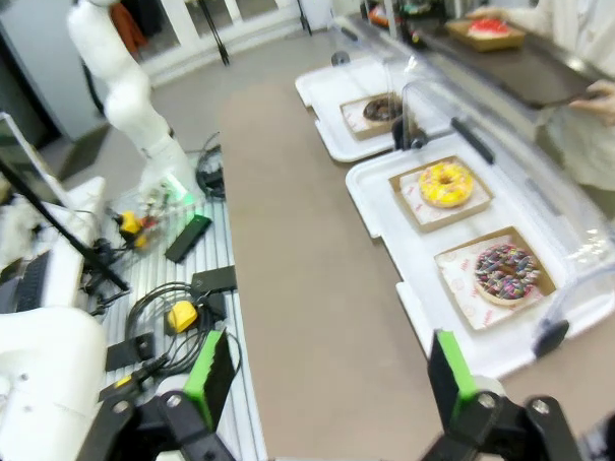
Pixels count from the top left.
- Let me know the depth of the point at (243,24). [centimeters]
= 360.8
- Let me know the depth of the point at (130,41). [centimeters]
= 320.6
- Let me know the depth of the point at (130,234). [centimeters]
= 95.2
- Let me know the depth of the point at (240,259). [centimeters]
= 65.9
